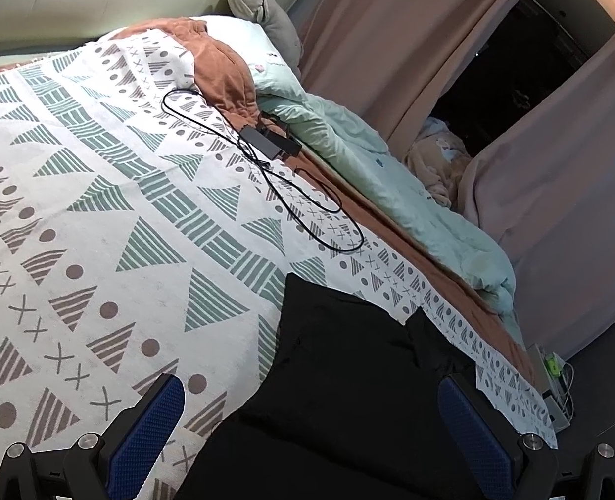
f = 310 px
spatial distance pixel [468, 153] to pixel [543, 161] (centimetres): 43
farther one between pixel [456, 222] and pixel [468, 153]: pixel [468, 153]
range to pixel [319, 209] (centimetres): 57
extra camera distance pixel [543, 161] compared to pixel [533, 420] (centimetres): 50
range to pixel [128, 361] (centimetres): 18
pixel [394, 262] camera distance (centimetres): 57
